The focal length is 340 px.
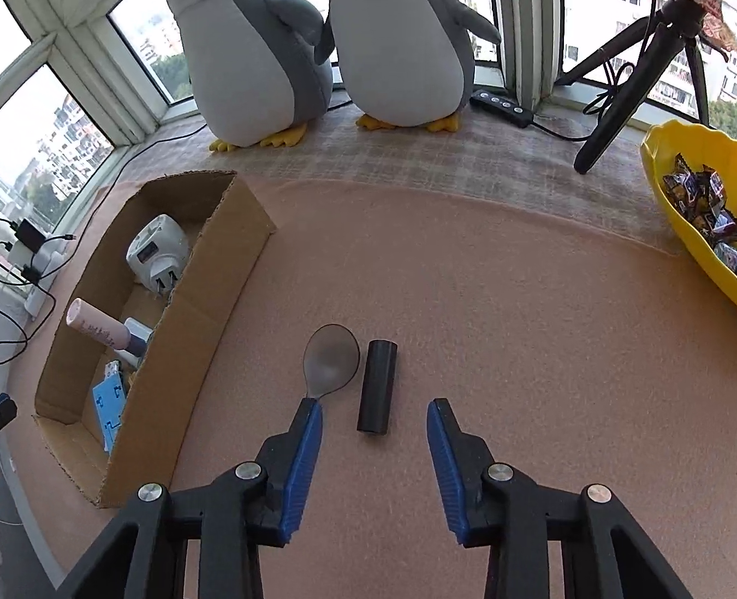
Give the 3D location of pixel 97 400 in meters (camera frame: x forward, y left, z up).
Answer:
(0.210, 0.233, -0.081)

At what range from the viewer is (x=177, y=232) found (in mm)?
243

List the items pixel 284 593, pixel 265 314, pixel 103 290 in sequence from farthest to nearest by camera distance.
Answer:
1. pixel 103 290
2. pixel 265 314
3. pixel 284 593

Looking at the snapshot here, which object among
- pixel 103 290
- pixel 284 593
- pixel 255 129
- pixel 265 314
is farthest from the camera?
pixel 255 129

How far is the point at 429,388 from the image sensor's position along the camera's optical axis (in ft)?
0.597

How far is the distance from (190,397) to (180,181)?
0.191 metres

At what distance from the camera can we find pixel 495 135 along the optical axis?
0.271 m

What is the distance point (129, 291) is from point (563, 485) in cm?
40.2

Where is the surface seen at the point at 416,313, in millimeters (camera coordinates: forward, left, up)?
(206, -30, -9)

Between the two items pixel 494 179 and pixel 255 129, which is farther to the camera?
pixel 255 129

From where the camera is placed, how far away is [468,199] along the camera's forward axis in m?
0.236

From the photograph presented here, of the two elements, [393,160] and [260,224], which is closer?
[260,224]

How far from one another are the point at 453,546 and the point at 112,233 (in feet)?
1.262

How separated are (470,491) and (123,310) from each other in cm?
35.5

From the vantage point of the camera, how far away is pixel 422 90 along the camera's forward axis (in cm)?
25.2

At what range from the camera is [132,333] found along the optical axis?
230 millimetres

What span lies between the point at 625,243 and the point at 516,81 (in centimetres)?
20.3

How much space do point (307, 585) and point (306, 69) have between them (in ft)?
1.407

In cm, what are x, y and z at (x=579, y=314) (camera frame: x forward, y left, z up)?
(17.7, -12.8, -0.8)

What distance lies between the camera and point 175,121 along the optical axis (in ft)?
1.724

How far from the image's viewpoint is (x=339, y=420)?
0.186 meters

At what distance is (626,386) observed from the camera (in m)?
0.148
